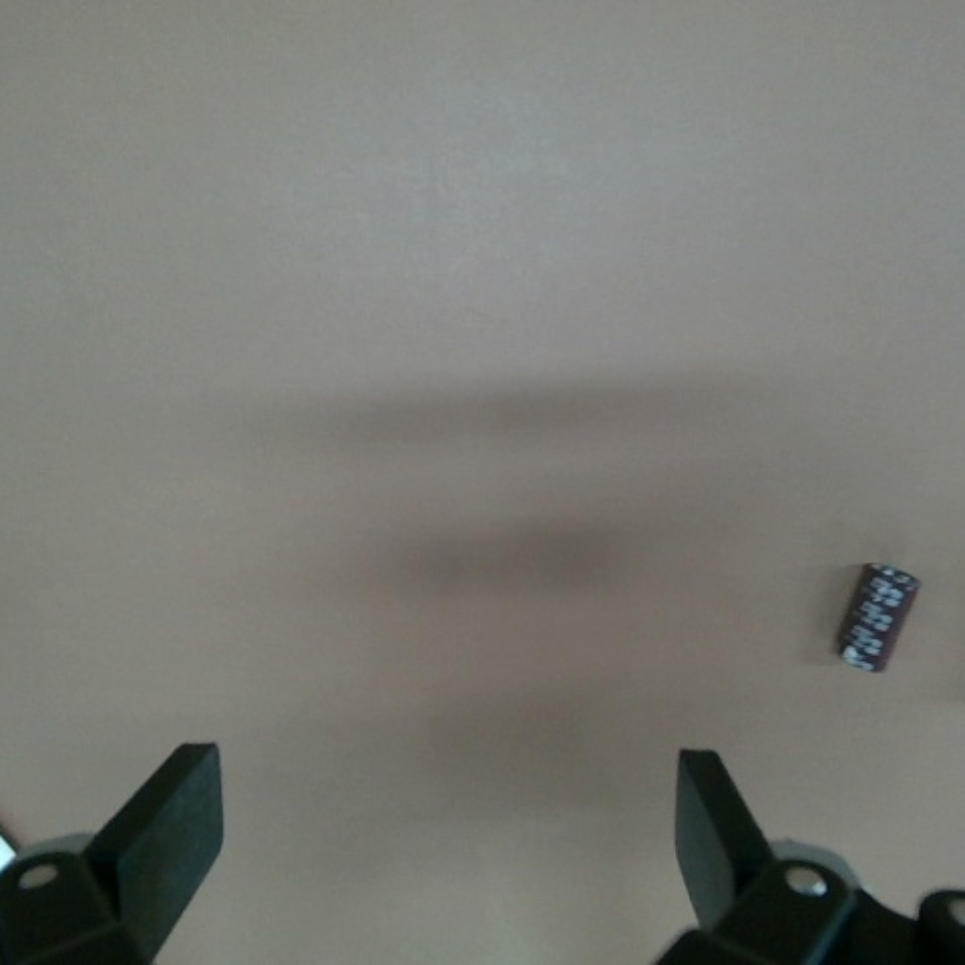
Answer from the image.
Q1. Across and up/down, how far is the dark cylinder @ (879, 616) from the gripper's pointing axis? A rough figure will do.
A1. Right 9 in and down 2 in.

